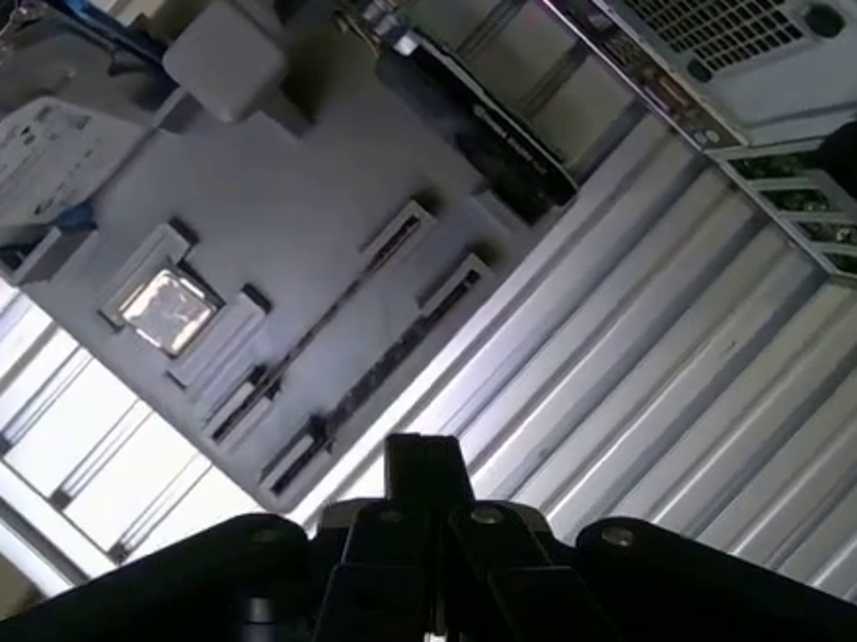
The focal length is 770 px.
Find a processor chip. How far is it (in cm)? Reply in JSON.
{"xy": [170, 308], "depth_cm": 35.8}
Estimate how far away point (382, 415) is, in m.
0.37
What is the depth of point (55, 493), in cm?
37.8
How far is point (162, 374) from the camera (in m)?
0.36
